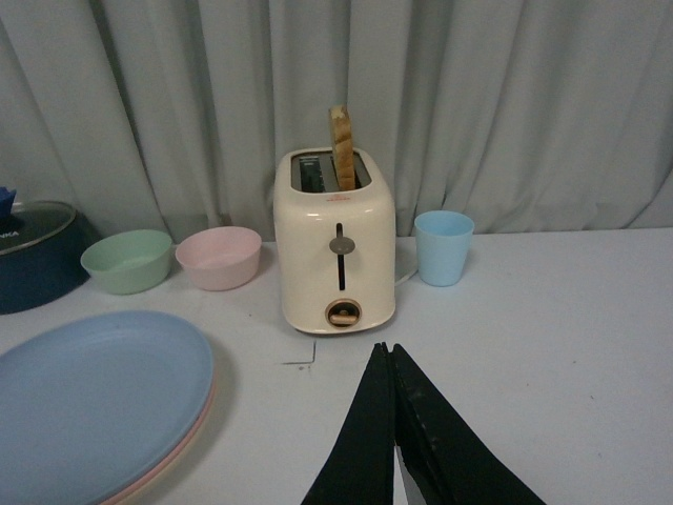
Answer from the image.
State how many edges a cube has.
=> A cube has 12 edges.
Measure the blue plate at x=95, y=399 to the spot at x=383, y=27, straight line. (Unit: cm)
=> About 50.8 centimetres.
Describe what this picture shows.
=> A cream toaster with a slice of bread sticking out stands on a white table in front of a grey curtain, with bowls, a cup, stacked plates and a dark pot around it and a black gripper in the foreground.
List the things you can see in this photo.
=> A toaster, a slice of bread, a green bowl, a pink bowl, a blue cup, stacked plates, a dark blue pot with a lid, a curtain, a white table and a black gripper.
